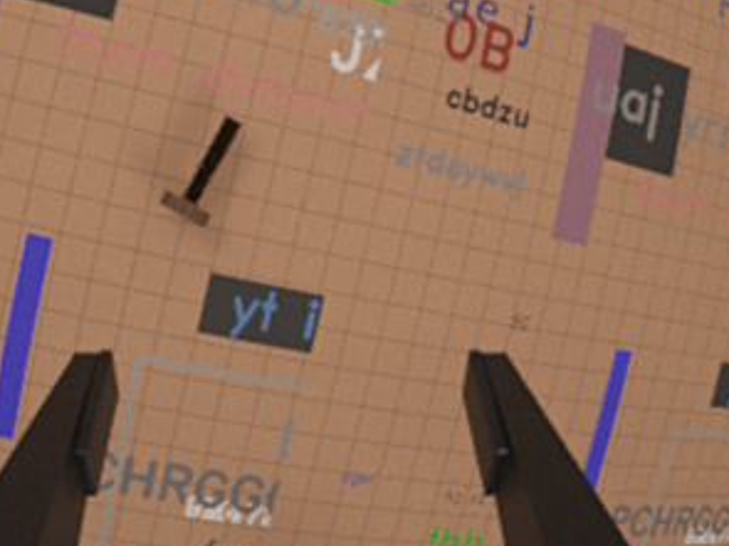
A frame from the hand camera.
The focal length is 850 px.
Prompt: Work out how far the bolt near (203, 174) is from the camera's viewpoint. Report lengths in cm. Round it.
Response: 23

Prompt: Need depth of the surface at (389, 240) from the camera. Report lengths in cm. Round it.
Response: 26

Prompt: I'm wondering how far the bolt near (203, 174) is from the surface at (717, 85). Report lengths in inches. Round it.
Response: 8

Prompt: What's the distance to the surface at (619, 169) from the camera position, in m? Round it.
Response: 0.29

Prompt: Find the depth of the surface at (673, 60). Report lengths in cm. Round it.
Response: 29

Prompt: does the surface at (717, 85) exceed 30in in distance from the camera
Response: No

